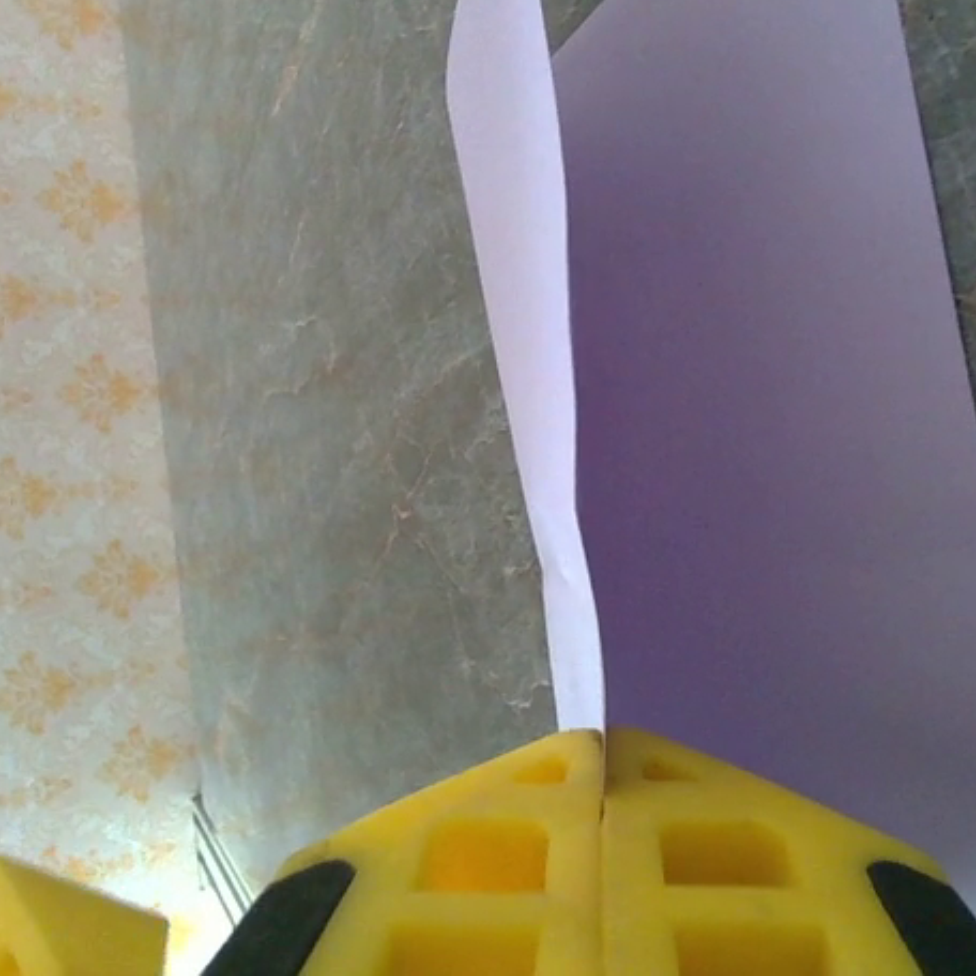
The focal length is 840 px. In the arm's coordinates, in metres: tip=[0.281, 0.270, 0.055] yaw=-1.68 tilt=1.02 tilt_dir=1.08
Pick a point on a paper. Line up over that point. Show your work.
Paper: pixel (797, 549)
Going straight down, the gripper lands at: (835, 694)
Gap right in the picture ≈ -0.008 m
Gap up in the picture ≈ 0.019 m
Picture right, in the arm's axes = (cos(yaw), sin(yaw)) = (cos(-1.68), sin(-1.68)) = (-0.109, -0.994)
Picture up, in the arm's axes = (-sin(yaw), cos(yaw)) = (0.994, -0.109)
Move = gap right × picture right + gap up × picture up = -0.008 × (-0.109, -0.994) + 0.019 × (0.994, -0.109) = (0.020, 0.006) m
Target = tip + move = (0.281, 0.270) + (0.020, 0.006) = (0.301, 0.276) m
Length of the move = √(0.020² + 0.006²) = 0.021 m
Lined up to begin with (within 0.02 m)? 0.021 ≥ 0.02, so no
